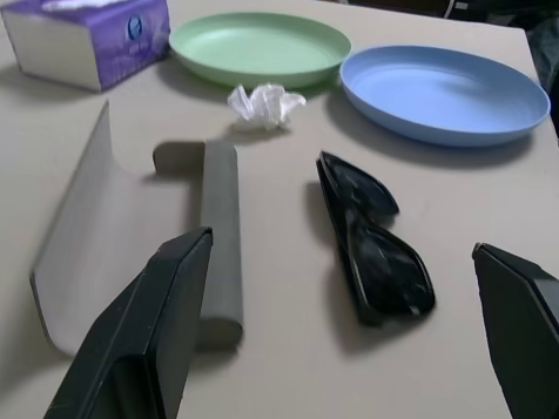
At what distance from the camera does point (x=12, y=197) appear? -> The range from the camera to point (x=12, y=197) is 30.6 centimeters.
If I drew a straight line from point (x=433, y=283) to point (x=463, y=241), how long would it be? -> From point (x=433, y=283) to point (x=463, y=241) it is 4.8 centimeters.
How much farther from the viewer is point (x=463, y=241) than point (x=221, y=332)? -> The offset in depth of point (x=463, y=241) relative to point (x=221, y=332) is 7.9 centimeters.
What depth would a depth sensor at the camera report for point (x=48, y=393)? -> In camera coordinates, point (x=48, y=393) has a depth of 20.5 centimeters.
